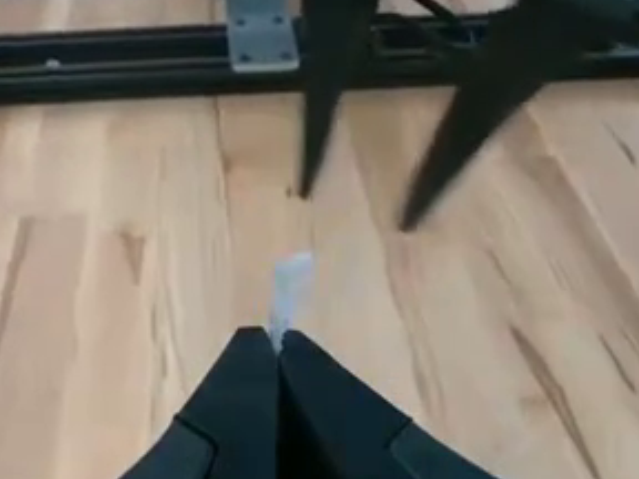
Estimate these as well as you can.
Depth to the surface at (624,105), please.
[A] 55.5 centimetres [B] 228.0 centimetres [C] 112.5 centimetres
A
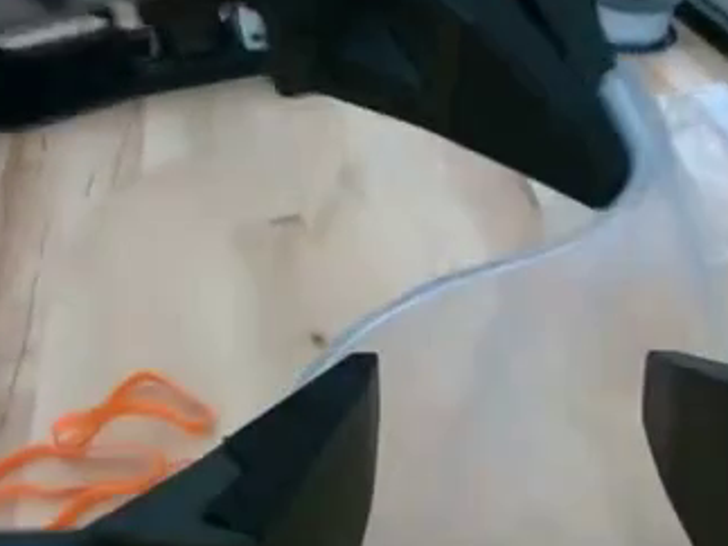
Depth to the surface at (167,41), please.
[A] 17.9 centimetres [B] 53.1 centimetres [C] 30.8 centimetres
B
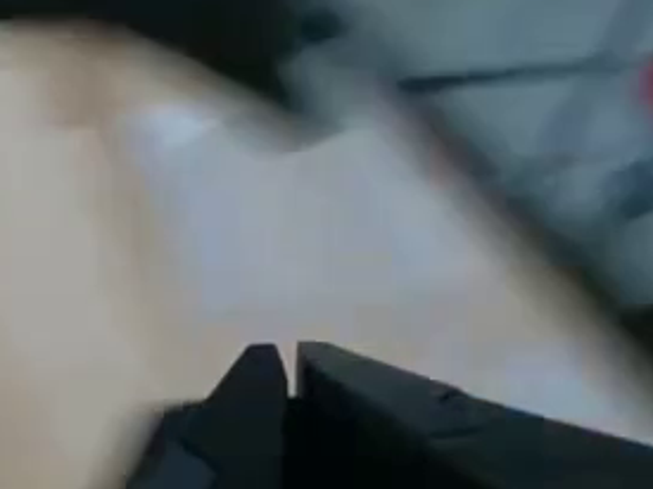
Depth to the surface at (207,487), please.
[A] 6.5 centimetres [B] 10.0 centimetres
A
